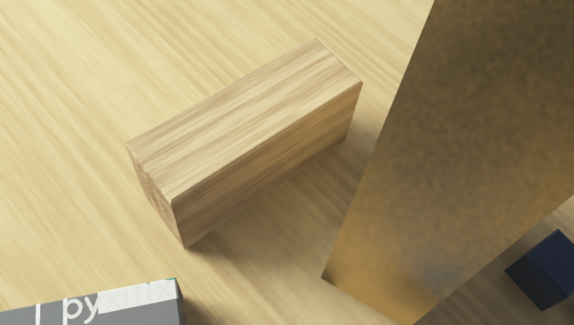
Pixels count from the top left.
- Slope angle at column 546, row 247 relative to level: 1°
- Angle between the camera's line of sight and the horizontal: 59°
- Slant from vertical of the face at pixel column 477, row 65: 0°
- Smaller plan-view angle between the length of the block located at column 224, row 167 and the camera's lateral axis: 39°
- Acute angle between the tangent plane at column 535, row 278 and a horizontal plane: 90°
